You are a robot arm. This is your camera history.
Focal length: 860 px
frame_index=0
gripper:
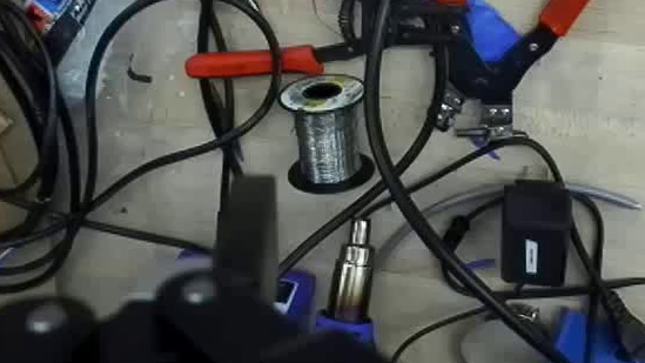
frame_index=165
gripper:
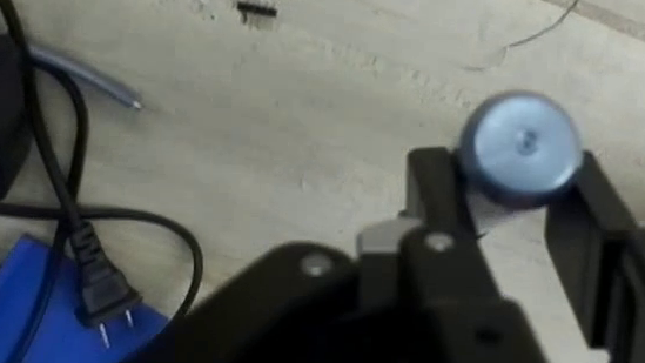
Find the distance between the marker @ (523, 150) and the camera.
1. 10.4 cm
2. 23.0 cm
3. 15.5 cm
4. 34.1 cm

3

